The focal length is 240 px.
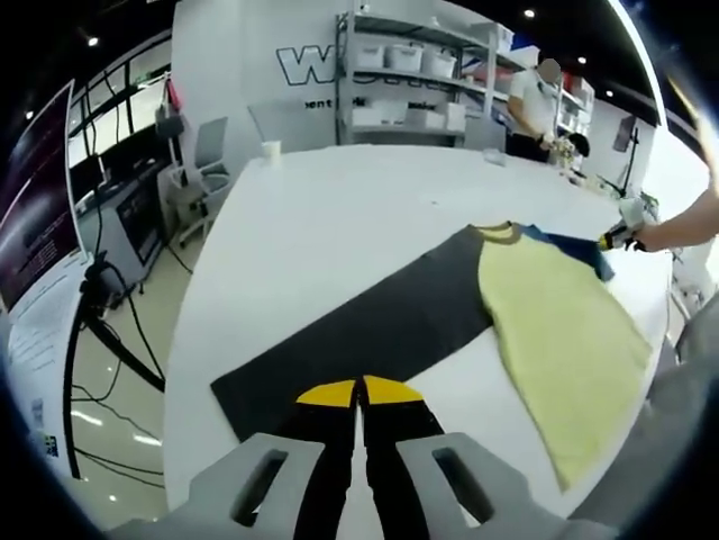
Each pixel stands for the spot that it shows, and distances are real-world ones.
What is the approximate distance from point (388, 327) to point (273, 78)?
102.17 inches

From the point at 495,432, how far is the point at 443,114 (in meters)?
2.660

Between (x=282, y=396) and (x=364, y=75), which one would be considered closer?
(x=282, y=396)

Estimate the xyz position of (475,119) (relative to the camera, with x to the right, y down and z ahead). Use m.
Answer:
(1.114, -1.498, 1.854)

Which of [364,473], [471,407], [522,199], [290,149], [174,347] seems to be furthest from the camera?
[290,149]

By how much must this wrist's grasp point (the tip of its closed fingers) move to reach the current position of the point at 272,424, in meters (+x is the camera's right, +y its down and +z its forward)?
(-0.080, 0.088, 0.045)

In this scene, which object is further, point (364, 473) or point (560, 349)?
point (560, 349)

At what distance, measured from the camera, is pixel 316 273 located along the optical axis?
32.4cm

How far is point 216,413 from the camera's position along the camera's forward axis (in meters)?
0.170

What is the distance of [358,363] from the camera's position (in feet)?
0.734

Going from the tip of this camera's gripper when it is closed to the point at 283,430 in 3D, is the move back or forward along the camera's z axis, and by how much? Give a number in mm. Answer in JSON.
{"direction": "back", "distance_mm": 63}

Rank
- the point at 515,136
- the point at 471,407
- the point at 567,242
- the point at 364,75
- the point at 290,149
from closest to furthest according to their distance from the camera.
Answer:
the point at 471,407 < the point at 567,242 < the point at 290,149 < the point at 515,136 < the point at 364,75

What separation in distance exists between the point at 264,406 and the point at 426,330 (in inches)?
7.37

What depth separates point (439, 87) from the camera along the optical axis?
2.150 meters

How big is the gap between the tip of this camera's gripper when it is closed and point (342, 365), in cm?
10.9

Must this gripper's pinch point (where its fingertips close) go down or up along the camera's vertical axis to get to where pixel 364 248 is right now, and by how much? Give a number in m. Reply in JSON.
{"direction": "up", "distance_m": 0.084}

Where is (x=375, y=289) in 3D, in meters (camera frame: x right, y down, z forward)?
(0.014, 0.025, 0.300)

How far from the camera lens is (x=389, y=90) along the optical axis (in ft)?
6.819

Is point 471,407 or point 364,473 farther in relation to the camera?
point 471,407

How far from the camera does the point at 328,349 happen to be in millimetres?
236

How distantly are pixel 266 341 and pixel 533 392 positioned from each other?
301 mm

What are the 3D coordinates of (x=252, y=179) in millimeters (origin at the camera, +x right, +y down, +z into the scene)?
(-340, -274, 631)

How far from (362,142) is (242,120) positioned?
1.290 metres

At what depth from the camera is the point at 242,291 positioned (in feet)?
0.965

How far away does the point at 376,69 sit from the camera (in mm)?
1438

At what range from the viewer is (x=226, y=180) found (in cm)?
161.3

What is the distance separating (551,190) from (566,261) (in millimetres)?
590
